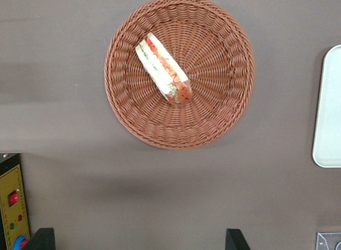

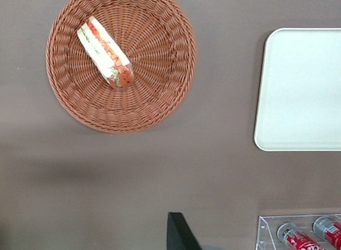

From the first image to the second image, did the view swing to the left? no
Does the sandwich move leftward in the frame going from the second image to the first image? no
